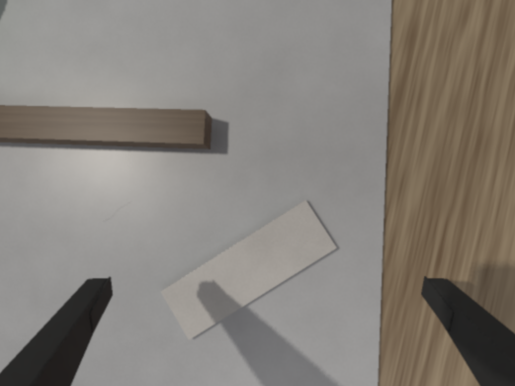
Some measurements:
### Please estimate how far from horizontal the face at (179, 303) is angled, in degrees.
0

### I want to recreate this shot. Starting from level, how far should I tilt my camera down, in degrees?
86

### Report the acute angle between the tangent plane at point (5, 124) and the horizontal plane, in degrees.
0

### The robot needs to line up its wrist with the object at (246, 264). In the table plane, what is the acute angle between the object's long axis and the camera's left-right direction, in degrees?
32

